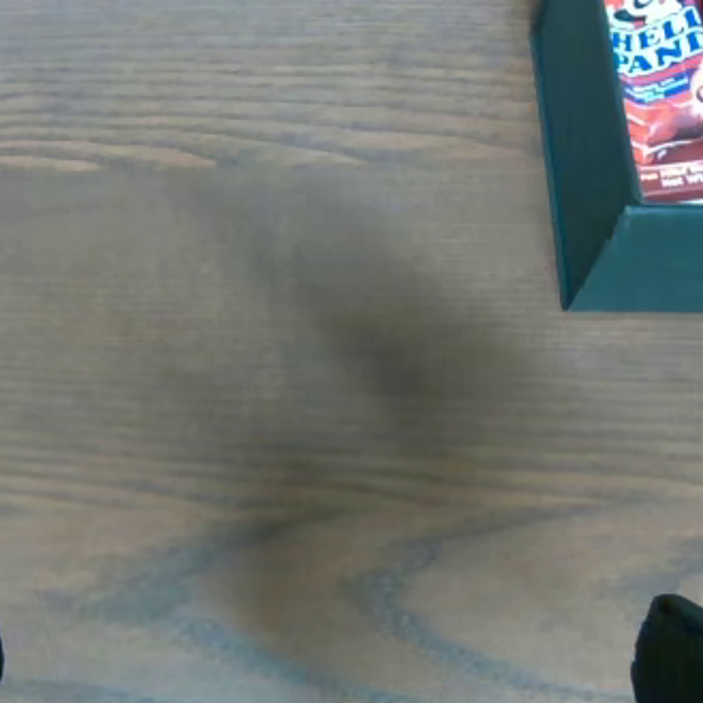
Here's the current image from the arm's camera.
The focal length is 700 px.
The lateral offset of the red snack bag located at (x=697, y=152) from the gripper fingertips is 16.0 cm right.
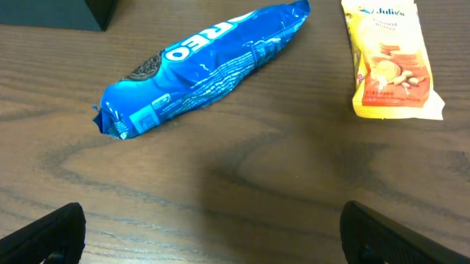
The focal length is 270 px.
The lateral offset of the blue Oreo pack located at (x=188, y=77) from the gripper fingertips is 1.5 cm left.
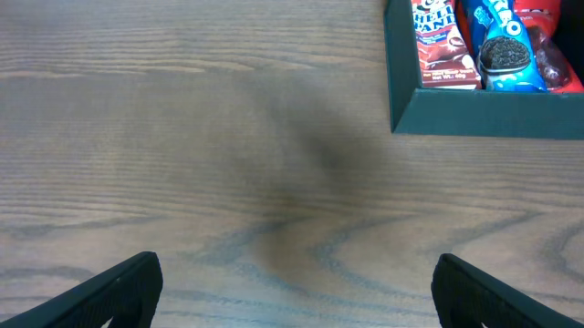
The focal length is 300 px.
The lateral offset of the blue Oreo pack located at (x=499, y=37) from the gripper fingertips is 18.9 cm right.
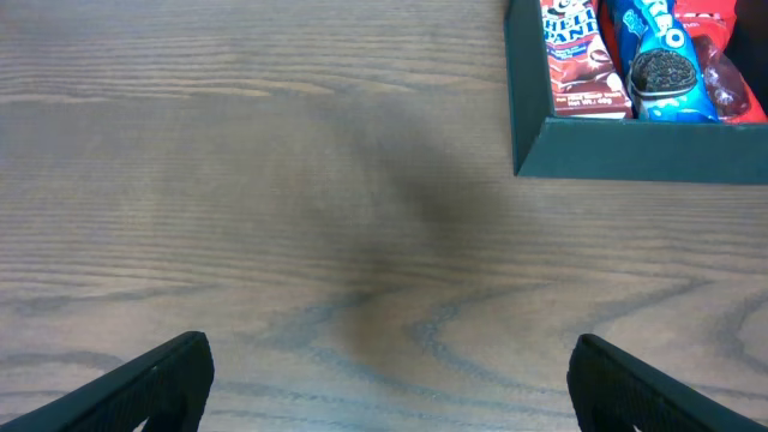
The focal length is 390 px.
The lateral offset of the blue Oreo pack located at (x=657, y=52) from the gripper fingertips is 18.9 cm right.
